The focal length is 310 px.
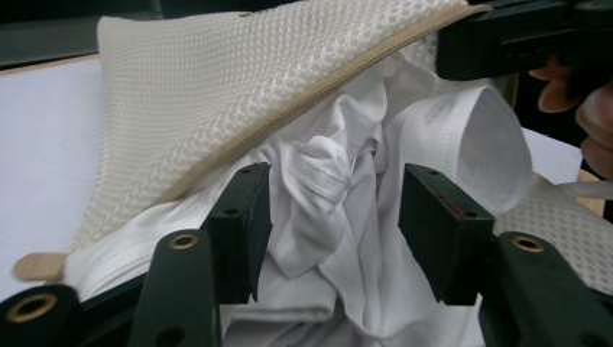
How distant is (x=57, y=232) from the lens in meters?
0.190

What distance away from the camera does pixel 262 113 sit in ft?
0.413

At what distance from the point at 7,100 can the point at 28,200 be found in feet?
0.518

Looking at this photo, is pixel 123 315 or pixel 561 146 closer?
pixel 123 315

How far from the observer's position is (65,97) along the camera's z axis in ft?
1.009

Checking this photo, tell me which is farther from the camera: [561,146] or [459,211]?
[561,146]

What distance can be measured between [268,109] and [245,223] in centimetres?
6.6

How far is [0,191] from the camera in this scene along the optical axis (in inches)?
8.26

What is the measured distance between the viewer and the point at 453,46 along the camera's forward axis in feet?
0.414

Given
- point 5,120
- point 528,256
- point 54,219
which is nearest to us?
point 528,256

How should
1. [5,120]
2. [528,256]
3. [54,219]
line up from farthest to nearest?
[5,120] → [54,219] → [528,256]

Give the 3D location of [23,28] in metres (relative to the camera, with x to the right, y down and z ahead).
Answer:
(-1.097, -0.565, 1.212)

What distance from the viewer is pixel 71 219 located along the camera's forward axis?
0.652ft

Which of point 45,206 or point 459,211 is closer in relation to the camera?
point 459,211

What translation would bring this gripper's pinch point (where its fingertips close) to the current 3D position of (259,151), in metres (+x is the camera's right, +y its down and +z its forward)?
(-0.028, -0.016, 0.011)

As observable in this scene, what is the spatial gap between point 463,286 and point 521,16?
9.9 cm

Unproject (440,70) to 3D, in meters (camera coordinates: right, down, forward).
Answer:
(0.057, -0.044, 0.133)

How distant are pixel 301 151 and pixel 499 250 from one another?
71 millimetres

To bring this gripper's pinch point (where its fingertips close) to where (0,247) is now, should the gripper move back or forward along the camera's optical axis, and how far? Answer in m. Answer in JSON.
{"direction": "forward", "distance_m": 0.065}

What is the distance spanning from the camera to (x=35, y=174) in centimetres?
22.5

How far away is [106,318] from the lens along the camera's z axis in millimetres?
61

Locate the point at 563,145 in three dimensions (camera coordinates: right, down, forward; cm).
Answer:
(28.2, -3.1, 34.2)

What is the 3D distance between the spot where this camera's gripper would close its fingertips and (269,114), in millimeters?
41

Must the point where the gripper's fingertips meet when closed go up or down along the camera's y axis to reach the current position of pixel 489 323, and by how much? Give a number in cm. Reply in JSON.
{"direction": "down", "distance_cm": 2.6}

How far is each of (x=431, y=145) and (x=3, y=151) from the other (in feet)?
1.004

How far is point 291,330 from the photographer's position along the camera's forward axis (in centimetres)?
15.1
